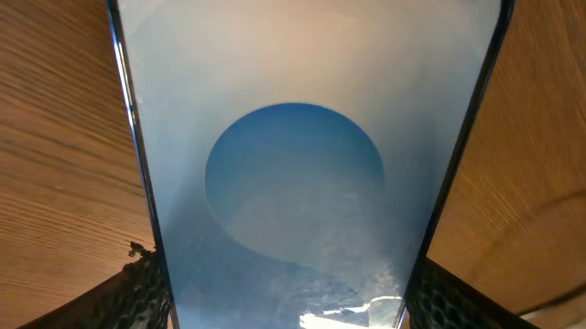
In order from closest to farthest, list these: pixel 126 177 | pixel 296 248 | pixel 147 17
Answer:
pixel 147 17
pixel 296 248
pixel 126 177

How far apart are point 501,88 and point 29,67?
0.585 feet

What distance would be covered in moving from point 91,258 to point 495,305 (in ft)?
0.504

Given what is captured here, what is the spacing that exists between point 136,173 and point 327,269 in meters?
0.080

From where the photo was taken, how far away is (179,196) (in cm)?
7.9

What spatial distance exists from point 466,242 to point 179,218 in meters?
0.202

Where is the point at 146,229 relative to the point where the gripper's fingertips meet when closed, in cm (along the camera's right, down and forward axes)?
(-6.5, -0.5, 3.7)

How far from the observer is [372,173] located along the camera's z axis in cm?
7.5

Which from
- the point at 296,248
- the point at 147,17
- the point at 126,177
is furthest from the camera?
the point at 126,177

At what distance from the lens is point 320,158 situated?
74 millimetres

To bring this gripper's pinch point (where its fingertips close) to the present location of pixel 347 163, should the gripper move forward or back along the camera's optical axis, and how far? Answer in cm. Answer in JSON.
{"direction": "back", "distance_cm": 2.1}

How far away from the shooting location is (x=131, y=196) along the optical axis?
12.0 centimetres

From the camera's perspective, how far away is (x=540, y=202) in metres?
0.200

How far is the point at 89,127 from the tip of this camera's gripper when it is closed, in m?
0.083

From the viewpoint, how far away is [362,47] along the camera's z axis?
0.209 feet

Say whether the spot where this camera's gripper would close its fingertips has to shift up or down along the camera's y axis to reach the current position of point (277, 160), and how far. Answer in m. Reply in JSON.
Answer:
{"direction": "up", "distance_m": 0.035}

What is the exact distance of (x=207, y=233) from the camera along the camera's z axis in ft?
0.272

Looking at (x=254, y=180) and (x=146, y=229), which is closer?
(x=254, y=180)

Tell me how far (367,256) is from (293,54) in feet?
0.194

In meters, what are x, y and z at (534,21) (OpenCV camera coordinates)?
(0.097, -0.058, 0.118)

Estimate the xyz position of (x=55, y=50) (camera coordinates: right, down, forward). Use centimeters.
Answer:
(-6.9, -3.3, 8.5)

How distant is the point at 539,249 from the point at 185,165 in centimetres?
29.7

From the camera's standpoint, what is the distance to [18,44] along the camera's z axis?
0.083 m

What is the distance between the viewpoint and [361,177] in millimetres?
76

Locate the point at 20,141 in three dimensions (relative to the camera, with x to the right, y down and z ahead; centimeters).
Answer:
(-9.0, -0.8, 9.7)
